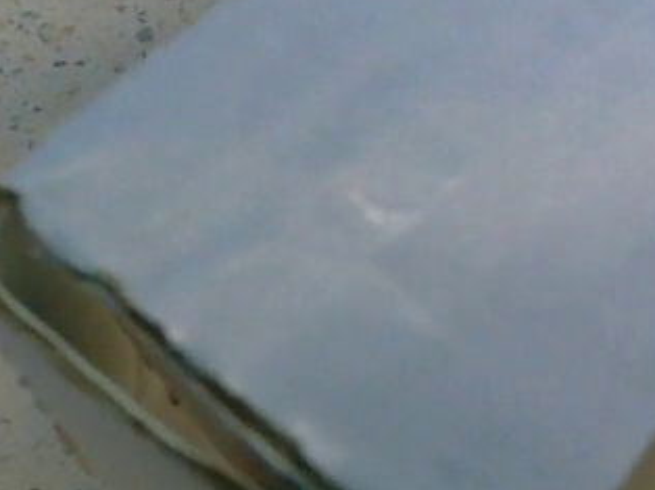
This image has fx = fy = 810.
point 470,147 vs point 57,461 closest - point 470,147
point 203,190 depth estimate - 52 mm
point 136,30 depth (from camera) - 207 mm
